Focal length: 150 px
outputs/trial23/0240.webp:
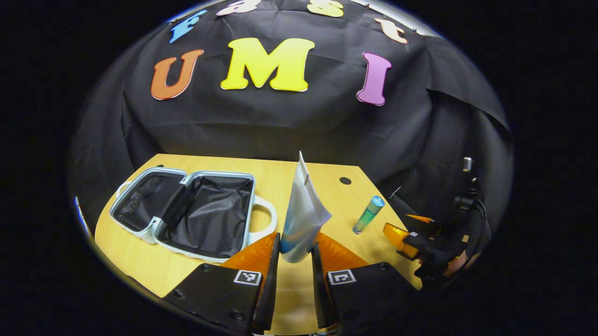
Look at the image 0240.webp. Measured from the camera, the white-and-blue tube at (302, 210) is 9 centimetres away.
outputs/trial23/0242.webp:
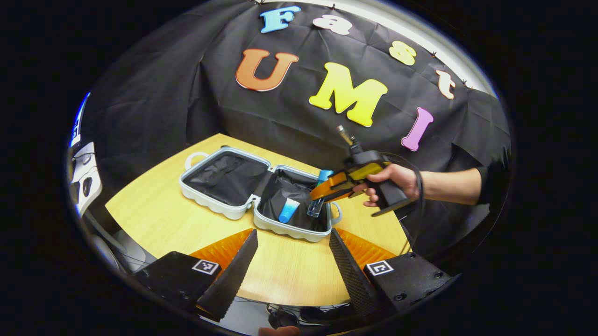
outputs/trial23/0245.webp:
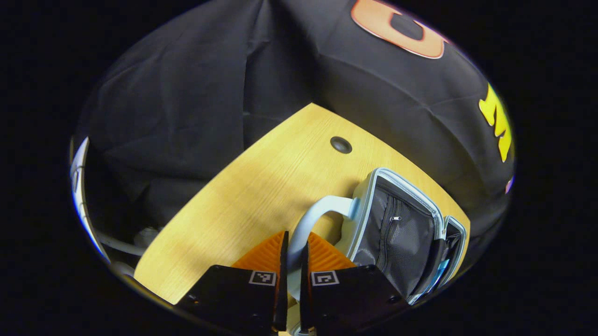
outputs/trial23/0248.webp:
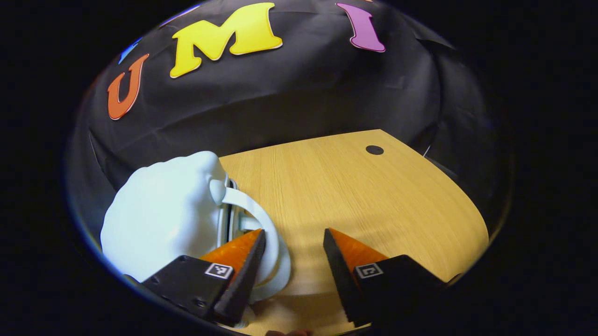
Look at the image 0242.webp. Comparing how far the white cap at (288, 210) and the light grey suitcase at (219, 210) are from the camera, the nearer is the light grey suitcase.
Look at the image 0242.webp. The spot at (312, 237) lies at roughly 35 centimetres from the camera.
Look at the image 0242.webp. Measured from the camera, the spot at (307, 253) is 33 centimetres away.
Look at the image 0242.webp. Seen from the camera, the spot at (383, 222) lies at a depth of 56 centimetres.
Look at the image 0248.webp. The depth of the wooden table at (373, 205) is 24 centimetres.
